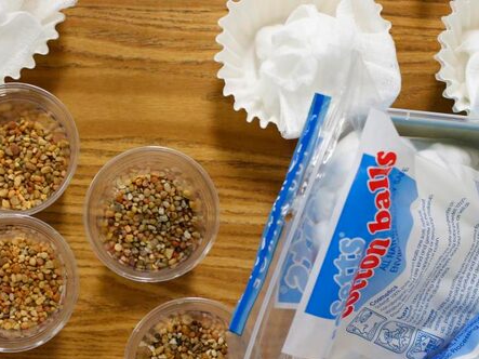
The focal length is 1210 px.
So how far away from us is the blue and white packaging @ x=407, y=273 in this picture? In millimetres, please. 630 millimeters
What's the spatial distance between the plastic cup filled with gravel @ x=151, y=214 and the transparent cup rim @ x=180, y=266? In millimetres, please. 35 millimeters
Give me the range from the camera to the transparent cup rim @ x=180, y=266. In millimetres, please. 696 millimeters
